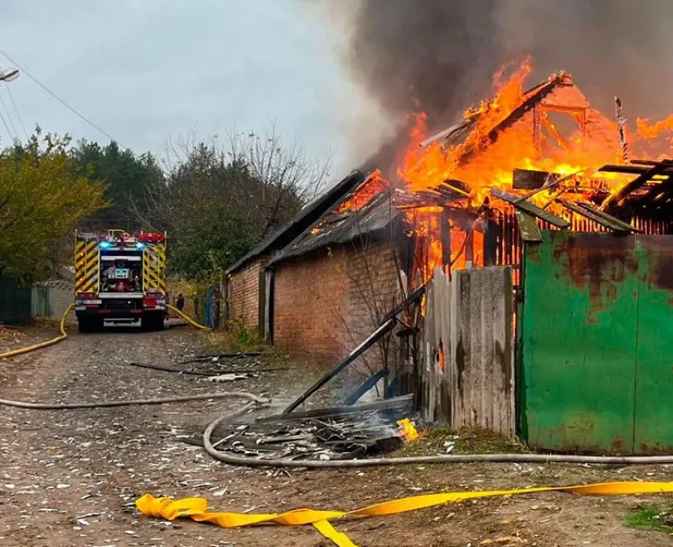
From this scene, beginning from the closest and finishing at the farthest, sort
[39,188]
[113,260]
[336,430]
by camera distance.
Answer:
[336,430], [39,188], [113,260]

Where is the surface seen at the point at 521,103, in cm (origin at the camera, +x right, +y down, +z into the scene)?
(253, -231, 933)

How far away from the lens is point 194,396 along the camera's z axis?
391 inches

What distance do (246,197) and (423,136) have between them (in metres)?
20.6

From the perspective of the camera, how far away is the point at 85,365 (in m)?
13.9

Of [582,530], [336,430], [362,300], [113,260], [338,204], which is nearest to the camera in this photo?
[582,530]

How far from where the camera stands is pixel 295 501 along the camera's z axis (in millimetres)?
5023

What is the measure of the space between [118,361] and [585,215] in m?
11.3

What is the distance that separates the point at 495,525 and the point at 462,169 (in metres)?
5.28

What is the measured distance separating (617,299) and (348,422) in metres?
3.10

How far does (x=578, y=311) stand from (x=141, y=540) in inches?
147

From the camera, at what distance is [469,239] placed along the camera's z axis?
7957 millimetres

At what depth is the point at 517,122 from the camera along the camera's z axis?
9312mm

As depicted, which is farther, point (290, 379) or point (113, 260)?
point (113, 260)

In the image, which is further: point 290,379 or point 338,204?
point 338,204

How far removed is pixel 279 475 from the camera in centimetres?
579

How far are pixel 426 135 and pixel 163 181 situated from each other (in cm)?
3136

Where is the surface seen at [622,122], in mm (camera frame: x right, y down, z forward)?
(4016, -2123, 9609)

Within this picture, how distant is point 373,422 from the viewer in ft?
23.9

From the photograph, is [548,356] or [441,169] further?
[441,169]

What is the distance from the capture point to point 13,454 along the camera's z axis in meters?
6.79

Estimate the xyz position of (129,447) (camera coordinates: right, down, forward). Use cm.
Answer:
(-215, 181, 710)

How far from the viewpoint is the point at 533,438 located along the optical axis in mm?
5562
